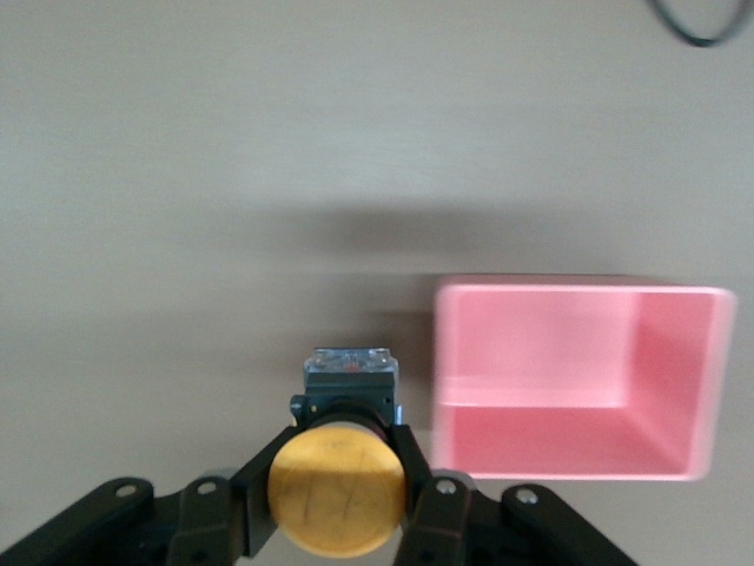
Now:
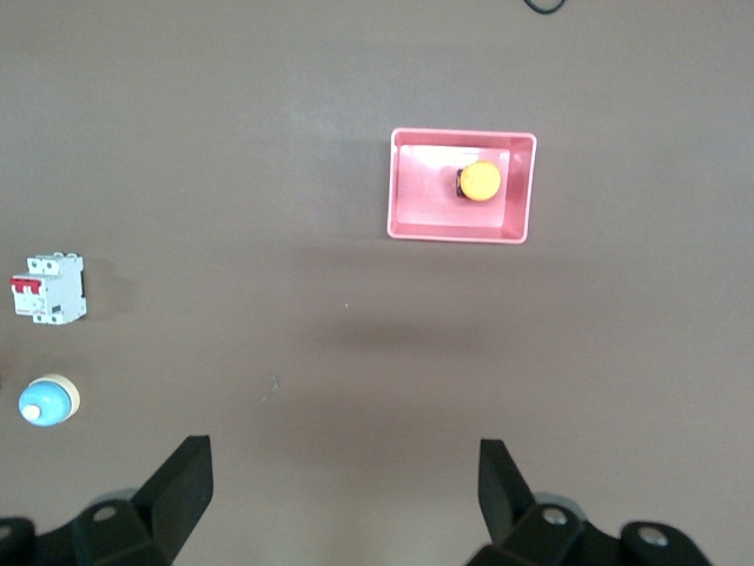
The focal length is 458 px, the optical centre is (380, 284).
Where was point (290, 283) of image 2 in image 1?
hidden
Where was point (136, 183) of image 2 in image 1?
out of view
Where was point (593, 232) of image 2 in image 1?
out of view
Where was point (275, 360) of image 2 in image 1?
out of view
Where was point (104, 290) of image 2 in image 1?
out of view
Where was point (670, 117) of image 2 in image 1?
out of view
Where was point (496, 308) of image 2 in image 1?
[609, 531]
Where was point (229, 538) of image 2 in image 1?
out of view
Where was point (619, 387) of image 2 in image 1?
out of view
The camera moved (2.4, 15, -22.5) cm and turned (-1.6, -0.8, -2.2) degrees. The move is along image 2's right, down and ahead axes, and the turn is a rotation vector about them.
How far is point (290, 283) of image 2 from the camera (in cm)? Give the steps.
Match in image 1: hidden, so can't triangulate
Depth by eye ≈ 56.2 cm
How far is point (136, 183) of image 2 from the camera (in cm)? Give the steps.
Match in image 1: out of view, so can't triangulate
Depth by eye ≈ 54.0 cm
